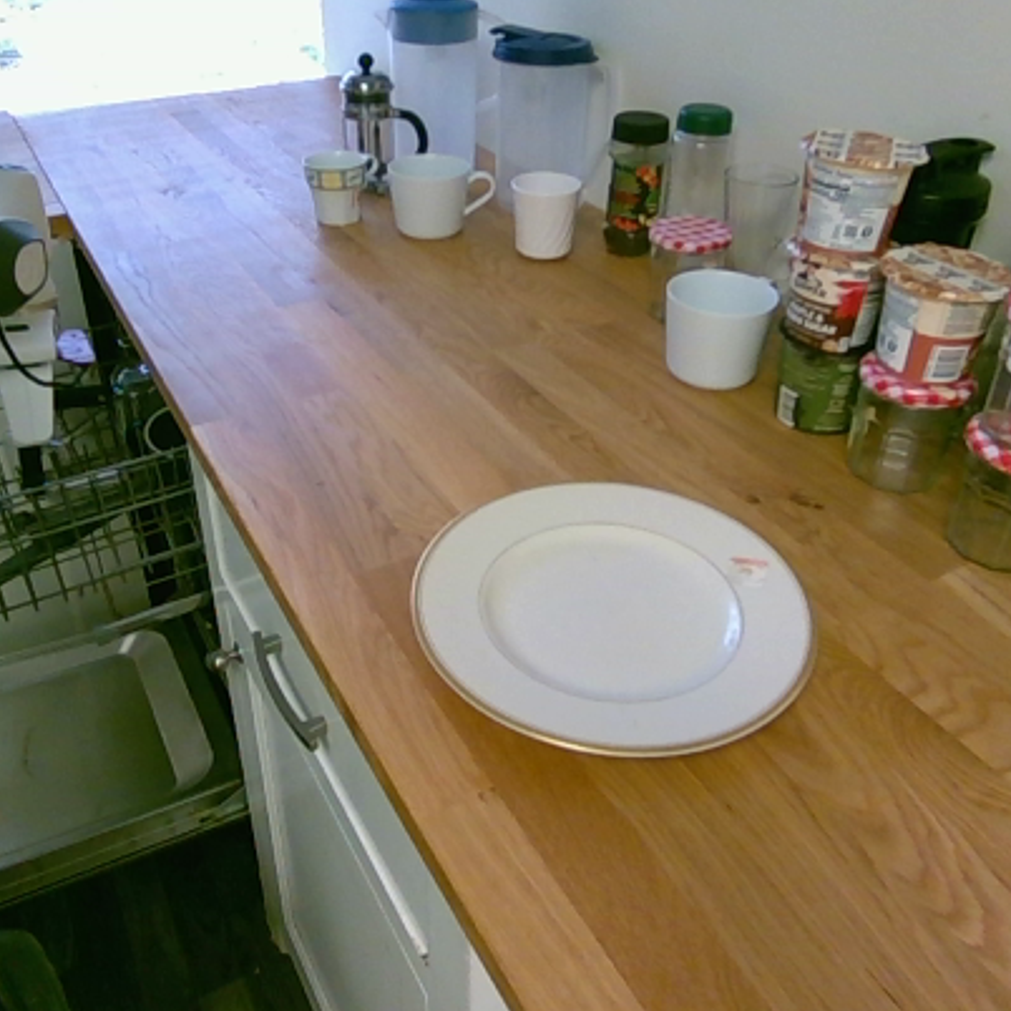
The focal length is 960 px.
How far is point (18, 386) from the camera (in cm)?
91.6
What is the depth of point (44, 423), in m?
0.935
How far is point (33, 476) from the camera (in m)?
1.039
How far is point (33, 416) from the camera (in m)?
0.928
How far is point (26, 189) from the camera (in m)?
0.909
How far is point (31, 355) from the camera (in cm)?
91.7
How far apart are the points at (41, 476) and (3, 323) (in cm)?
18.9
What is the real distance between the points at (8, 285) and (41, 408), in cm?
13.4
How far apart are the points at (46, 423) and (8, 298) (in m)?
0.138
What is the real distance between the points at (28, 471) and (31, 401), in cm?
14.1
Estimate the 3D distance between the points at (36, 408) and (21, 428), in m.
0.024
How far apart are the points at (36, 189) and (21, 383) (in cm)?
18.7
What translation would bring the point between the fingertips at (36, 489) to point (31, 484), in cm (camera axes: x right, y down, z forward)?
0.1, -0.6, -1.6
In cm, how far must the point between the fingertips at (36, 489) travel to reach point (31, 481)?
2.0
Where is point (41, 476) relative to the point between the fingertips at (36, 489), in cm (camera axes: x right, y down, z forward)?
1.2, -1.4, -1.5
